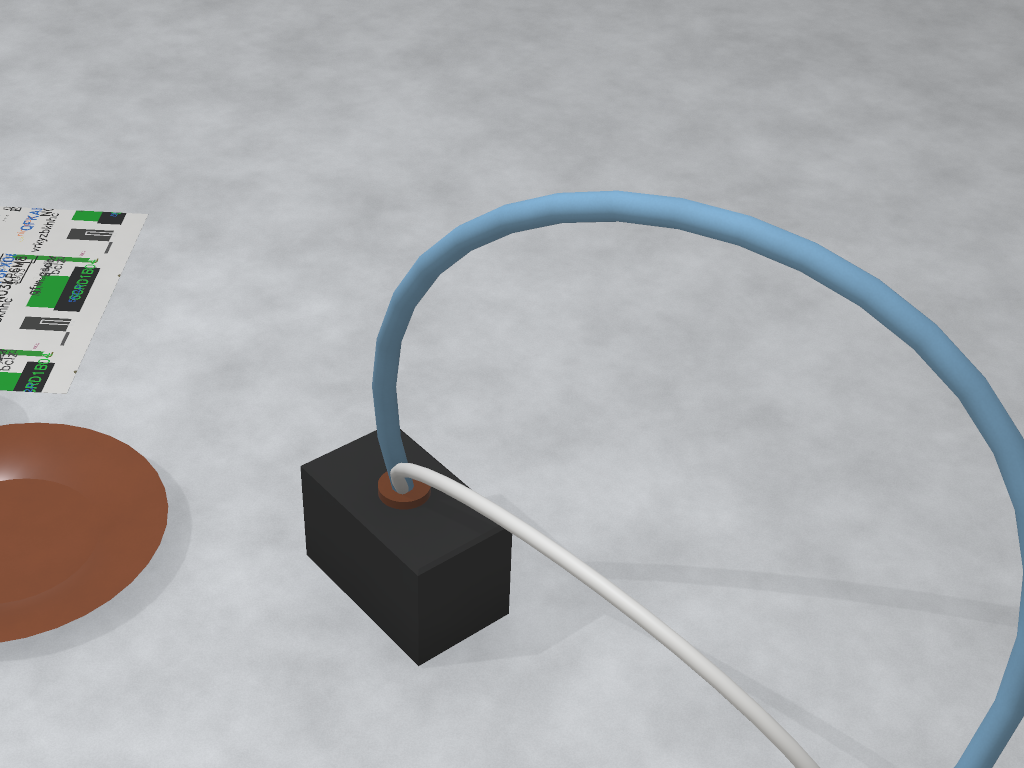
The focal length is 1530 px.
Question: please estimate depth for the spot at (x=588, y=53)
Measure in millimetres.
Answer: 1329

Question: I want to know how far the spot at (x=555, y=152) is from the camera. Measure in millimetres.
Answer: 1189

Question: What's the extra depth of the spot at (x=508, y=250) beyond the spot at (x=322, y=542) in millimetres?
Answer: 273

